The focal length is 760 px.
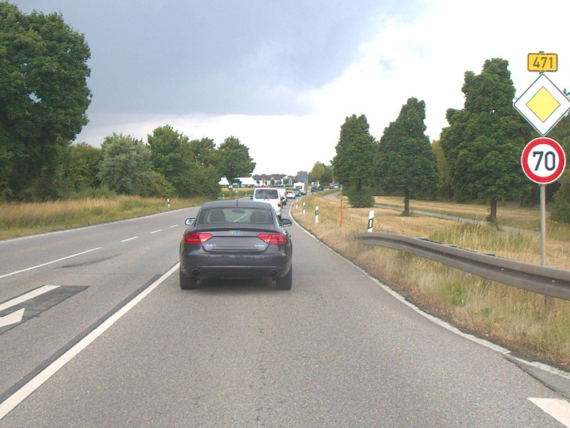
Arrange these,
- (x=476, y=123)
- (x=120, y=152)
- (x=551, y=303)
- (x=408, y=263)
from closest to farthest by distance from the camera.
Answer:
1. (x=551, y=303)
2. (x=408, y=263)
3. (x=476, y=123)
4. (x=120, y=152)

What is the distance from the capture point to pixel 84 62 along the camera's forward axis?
3660 centimetres

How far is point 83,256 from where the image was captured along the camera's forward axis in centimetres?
1871

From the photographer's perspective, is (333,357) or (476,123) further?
(476,123)

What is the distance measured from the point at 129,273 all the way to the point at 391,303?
600 cm

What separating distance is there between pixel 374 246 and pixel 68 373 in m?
12.4

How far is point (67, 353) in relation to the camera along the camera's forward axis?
23.9 feet

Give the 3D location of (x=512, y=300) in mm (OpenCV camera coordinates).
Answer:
(2894, 1045, 9694)

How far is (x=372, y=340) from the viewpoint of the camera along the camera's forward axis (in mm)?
8063

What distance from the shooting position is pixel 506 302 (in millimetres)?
9819

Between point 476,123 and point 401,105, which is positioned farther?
point 401,105

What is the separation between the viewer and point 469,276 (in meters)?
11.6

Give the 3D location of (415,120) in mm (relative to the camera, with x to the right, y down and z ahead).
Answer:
(11758, -8001, 68065)

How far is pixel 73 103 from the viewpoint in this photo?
35797 mm

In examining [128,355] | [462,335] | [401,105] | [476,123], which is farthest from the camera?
[401,105]

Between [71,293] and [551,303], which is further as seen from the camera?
[71,293]

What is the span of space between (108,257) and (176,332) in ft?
34.4

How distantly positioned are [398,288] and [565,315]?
480cm

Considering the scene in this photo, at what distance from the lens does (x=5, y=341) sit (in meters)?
7.90

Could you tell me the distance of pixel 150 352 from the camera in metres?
7.46

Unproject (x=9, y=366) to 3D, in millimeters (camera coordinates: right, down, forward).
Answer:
(-2488, 1307, 6841)

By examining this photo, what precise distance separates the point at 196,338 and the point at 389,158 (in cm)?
6078

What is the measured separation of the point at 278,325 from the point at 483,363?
8.89 feet
